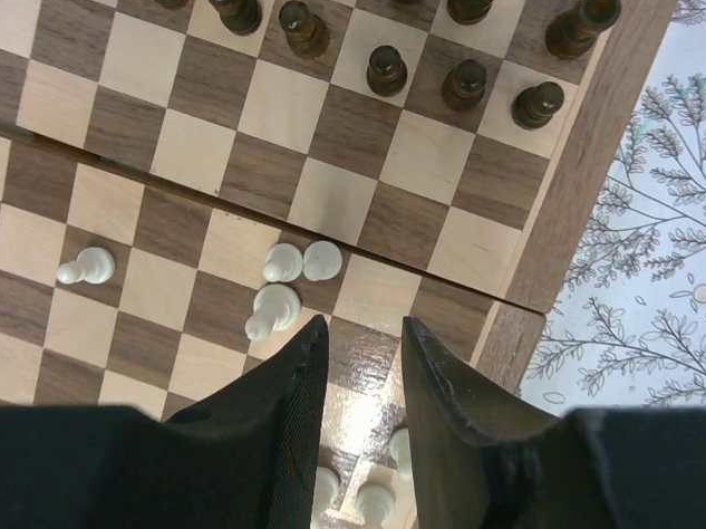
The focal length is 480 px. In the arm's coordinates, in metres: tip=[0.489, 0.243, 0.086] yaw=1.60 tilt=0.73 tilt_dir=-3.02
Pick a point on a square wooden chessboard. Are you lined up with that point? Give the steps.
Square wooden chessboard: pixel (456, 193)
Where the gripper would land if it went straight down: (377, 291)
Offset right in the picture ~ 0.032 m
Offset up in the picture ~ 0.040 m
Picture right, in the arm's axes = (cos(yaw), sin(yaw)) = (cos(1.60), sin(1.60)) = (-0.029, 1.000)
Picture up, in the arm's axes = (-sin(yaw), cos(yaw)) = (-1.000, -0.029)
Move = offset right * picture right + offset up * picture up = 0.032 * (-0.029, 1.000) + 0.040 * (-1.000, -0.029) = (-0.041, 0.031) m
Goal = tip + move = (0.489, 0.243) + (-0.041, 0.031) = (0.448, 0.274) m
Distance to move = sqrt((-0.041)**2 + 0.031**2) = 0.051 m
Lined up (within 0.02 m)? 0.051 >= 0.02, so no
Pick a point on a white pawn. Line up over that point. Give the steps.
White pawn: pixel (93, 267)
Where the gripper would land if it went straight down: (377, 291)
Offset right in the picture ~ -0.120 m
Offset up in the picture ~ 0.011 m
Picture right, in the arm's axes = (cos(yaw), sin(yaw)) = (cos(1.60), sin(1.60)) = (-0.029, 1.000)
Picture up, in the arm's axes = (-sin(yaw), cos(yaw)) = (-1.000, -0.029)
Move = offset right * picture right + offset up * picture up = -0.120 * (-0.029, 1.000) + 0.011 * (-1.000, -0.029) = (-0.008, -0.120) m
Goal = tip + move = (0.489, 0.243) + (-0.008, -0.120) = (0.481, 0.123) m
Distance to move = sqrt((-0.008)**2 + (-0.120)**2) = 0.120 m
Already lined up (within 0.02 m)? 0.120 >= 0.02, so no
